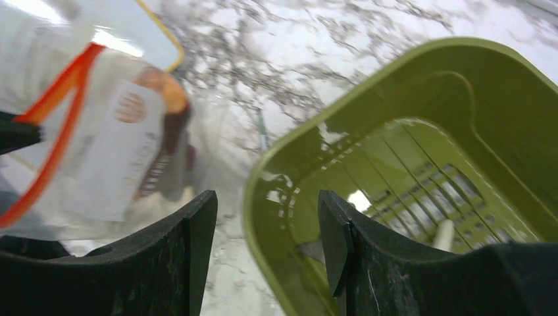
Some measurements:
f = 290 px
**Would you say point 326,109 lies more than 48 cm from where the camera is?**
no

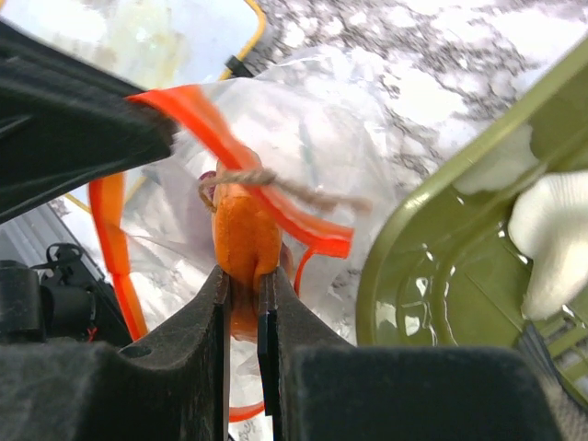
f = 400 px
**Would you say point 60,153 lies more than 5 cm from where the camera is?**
yes

